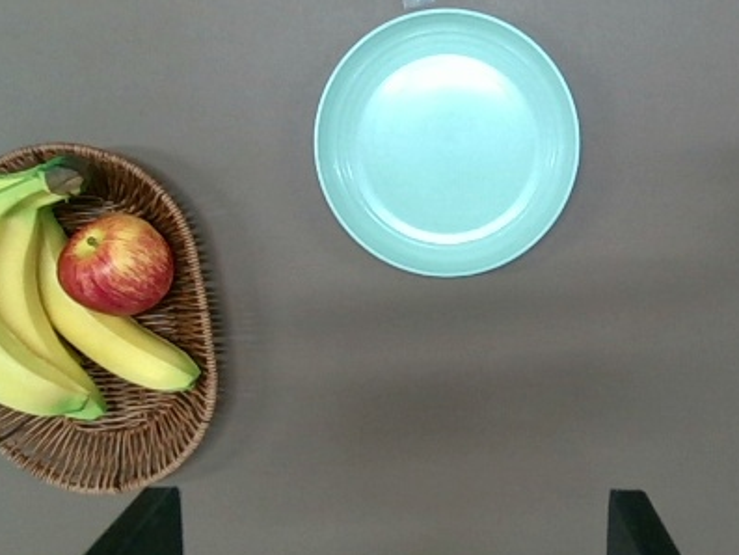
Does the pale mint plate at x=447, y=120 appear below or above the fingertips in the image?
Above

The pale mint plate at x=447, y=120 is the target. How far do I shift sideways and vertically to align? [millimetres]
Right by 13 millimetres, then up by 113 millimetres

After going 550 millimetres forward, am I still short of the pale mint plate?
Nope

